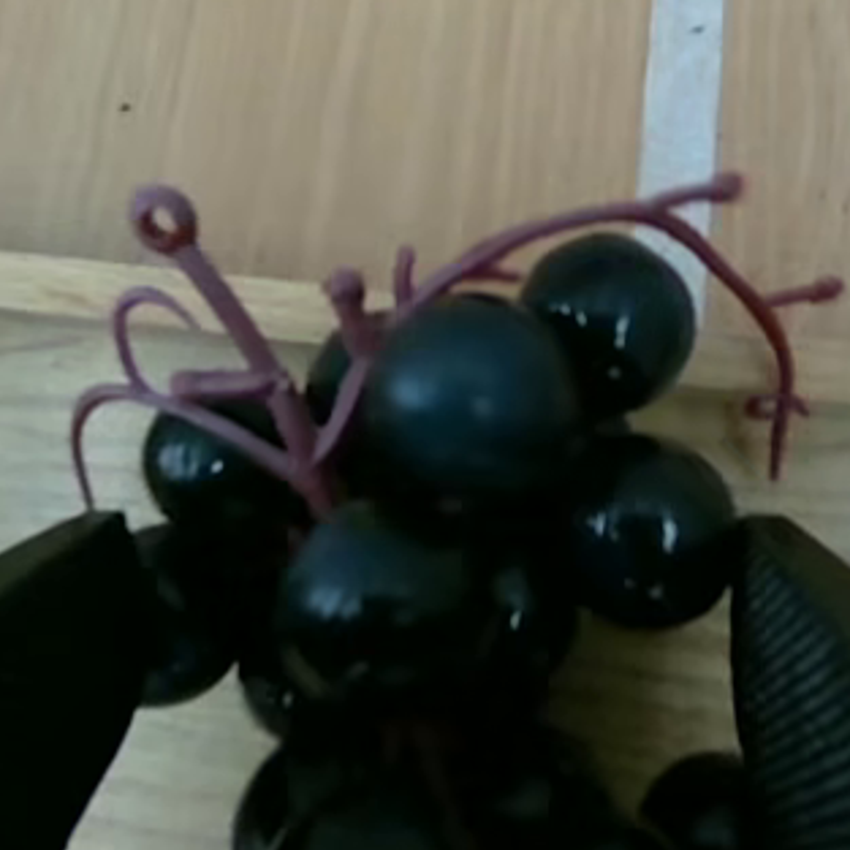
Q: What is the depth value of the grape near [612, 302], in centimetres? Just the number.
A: 10.3
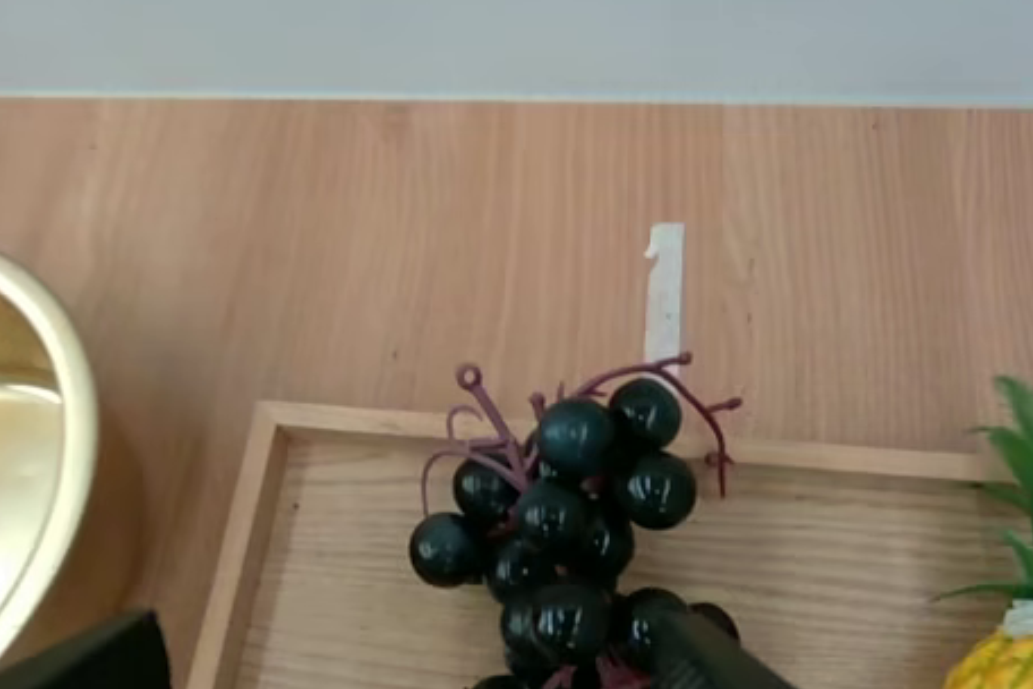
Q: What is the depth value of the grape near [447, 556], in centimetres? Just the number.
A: 23.7
